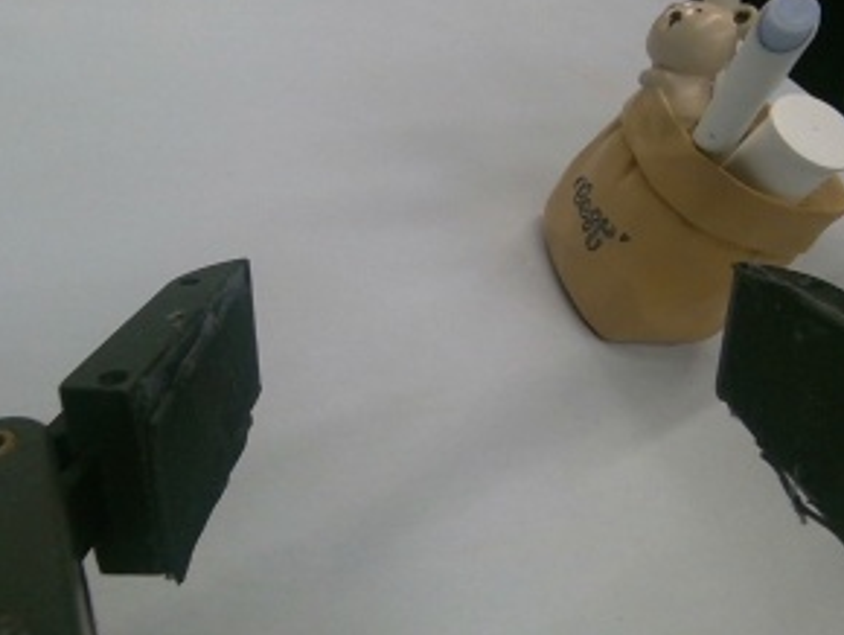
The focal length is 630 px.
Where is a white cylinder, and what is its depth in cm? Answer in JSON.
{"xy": [798, 147], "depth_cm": 16.8}
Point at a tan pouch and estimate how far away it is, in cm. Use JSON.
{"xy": [653, 219], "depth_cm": 20.1}
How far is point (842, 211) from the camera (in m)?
0.190
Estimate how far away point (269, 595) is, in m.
0.140
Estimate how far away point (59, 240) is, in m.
0.183
